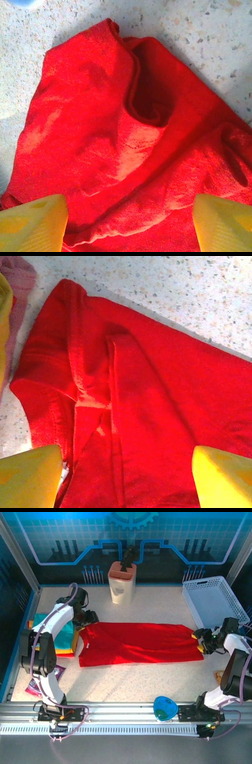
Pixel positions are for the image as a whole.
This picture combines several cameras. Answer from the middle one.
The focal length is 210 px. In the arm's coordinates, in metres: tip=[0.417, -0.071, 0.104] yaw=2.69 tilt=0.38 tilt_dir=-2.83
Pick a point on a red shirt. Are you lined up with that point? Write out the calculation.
Red shirt: pixel (166, 403)
Spot straight below the gripper: (100, 405)
Error right in the picture ≈ 0.061 m
Error up in the picture ≈ -0.006 m
Picture right, in the arm's axes = (cos(yaw), sin(yaw)) = (cos(2.69), sin(2.69)) = (-0.900, 0.436)
Picture up, in the arm's axes = (-sin(yaw), cos(yaw)) = (-0.436, -0.900)
Move = error right * picture right + error up * picture up = 0.061 * (-0.900, 0.436) + (-0.006) * (-0.436, -0.900) = (-0.052, 0.032) m
Goal = tip + move = (0.417, -0.071) + (-0.052, 0.032) = (0.365, -0.039) m
Length of the move = sqrt((-0.052)^2 + 0.032^2) = 0.061 m
Lined up (within 0.02 m)? 0.061 >= 0.02, so no
